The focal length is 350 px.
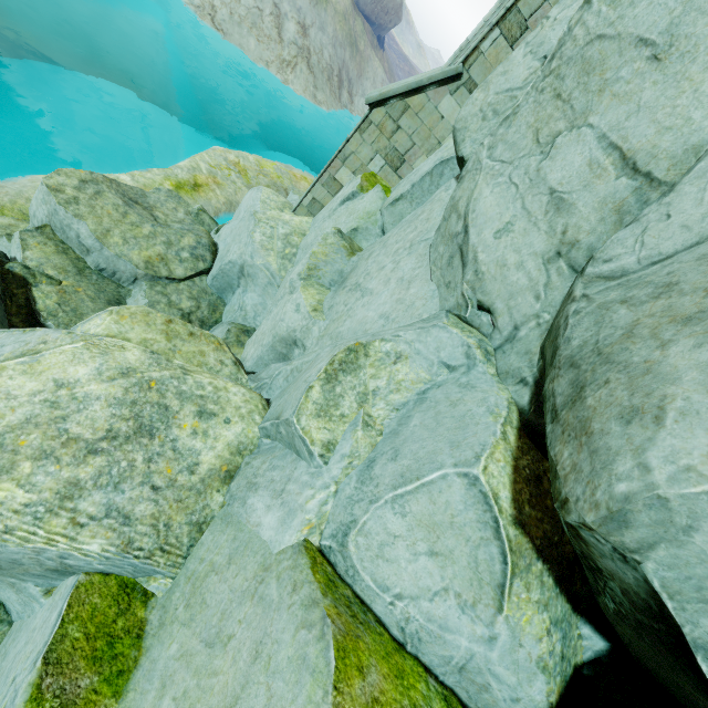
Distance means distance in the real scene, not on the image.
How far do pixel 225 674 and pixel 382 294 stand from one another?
12.0 ft

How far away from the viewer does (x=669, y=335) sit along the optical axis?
1.24 meters

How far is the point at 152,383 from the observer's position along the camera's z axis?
2.95 meters

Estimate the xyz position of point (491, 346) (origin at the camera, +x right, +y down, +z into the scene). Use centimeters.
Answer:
(116, -6, 297)

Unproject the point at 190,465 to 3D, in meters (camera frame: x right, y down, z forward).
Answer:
(-1.34, 0.91, 2.90)

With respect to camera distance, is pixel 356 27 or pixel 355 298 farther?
pixel 356 27

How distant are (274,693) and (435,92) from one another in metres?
9.97

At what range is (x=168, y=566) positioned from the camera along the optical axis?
2.53 m

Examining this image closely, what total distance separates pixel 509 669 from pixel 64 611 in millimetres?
2628

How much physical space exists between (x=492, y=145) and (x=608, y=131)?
39.6 inches

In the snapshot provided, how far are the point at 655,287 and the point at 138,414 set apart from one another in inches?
133

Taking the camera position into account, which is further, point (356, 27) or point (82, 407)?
point (356, 27)

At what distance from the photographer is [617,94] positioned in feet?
7.84

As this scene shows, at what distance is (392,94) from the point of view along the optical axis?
26.3 feet

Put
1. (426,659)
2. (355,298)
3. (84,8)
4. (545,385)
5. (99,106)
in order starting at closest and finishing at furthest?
(545,385) → (426,659) → (355,298) → (99,106) → (84,8)

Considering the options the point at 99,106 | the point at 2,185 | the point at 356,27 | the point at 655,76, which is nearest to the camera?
the point at 655,76

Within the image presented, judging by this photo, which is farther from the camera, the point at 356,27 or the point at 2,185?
the point at 356,27

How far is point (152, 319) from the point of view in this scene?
14.2ft

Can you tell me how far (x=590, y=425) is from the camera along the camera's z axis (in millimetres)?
1256

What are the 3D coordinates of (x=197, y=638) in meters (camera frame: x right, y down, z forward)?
(-0.93, 1.69, 2.10)

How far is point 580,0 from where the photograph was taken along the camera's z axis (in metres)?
3.54

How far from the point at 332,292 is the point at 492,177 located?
3.09 m

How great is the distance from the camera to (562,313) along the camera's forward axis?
7.01 feet
